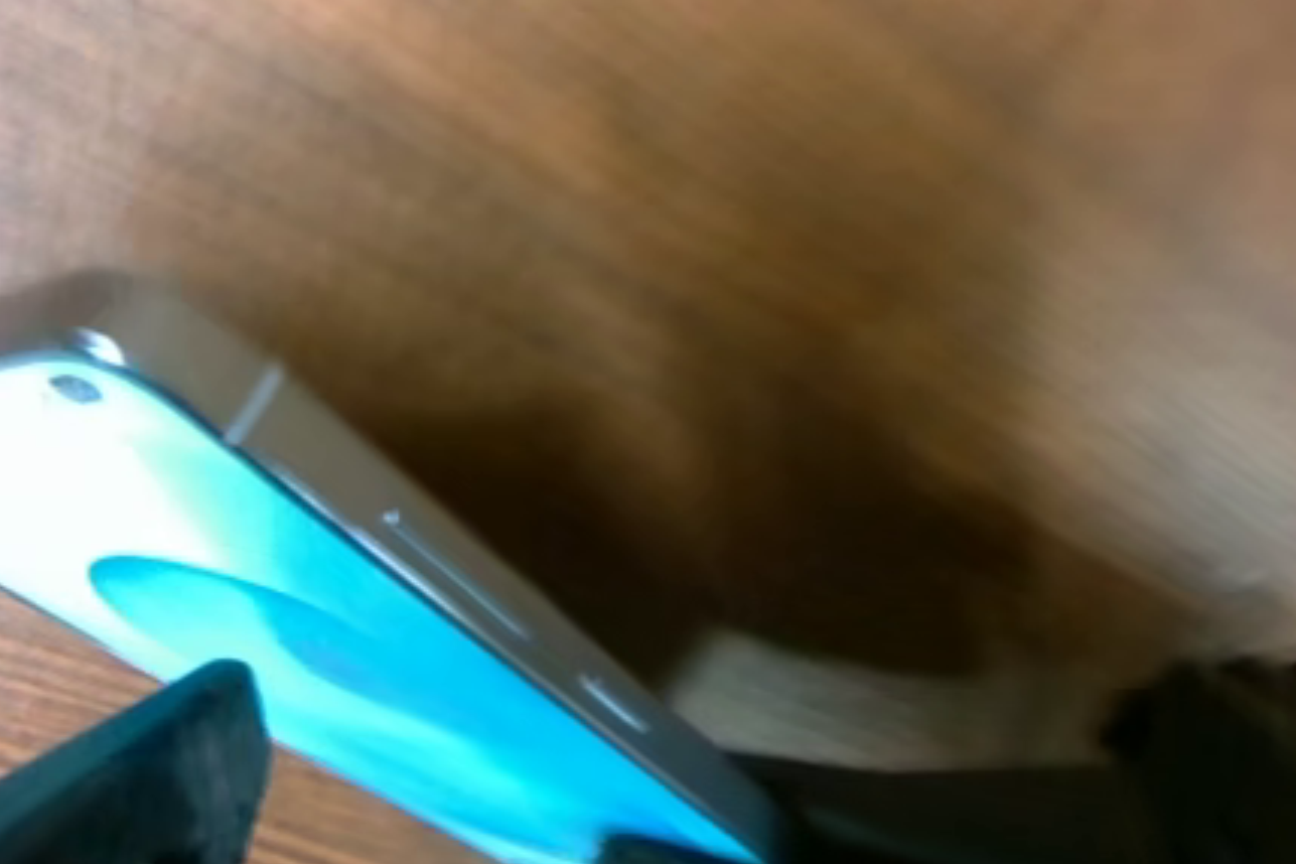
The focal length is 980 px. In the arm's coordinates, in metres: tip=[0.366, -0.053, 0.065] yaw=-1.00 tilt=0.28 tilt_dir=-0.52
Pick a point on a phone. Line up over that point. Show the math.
Phone: at (200, 587)
Spot straight below the gripper: (602, 435)
Error right in the picture: about -0.046 m
Error up in the picture: about 0.012 m (measured in the arm's xy plane; from this camera angle, the point appears below the landing spot)
Picture right, in the arm's axes = (cos(yaw), sin(yaw)) = (cos(-1.00), sin(-1.00)) = (0.540, -0.841)
Picture up, in the arm's axes = (-sin(yaw), cos(yaw)) = (0.841, 0.540)
Move = error right * picture right + error up * picture up = -0.046 * (0.540, -0.841) + 0.012 * (0.841, 0.540) = (-0.015, 0.045) m
New position = tip + move = (0.366, -0.053) + (-0.015, 0.045) = (0.351, -0.008) m
Distance to move = sqrt((-0.015)^2 + 0.045^2) = 0.047 m
Lined up before moving (within 0.02 m)? 0.047 >= 0.02, so no
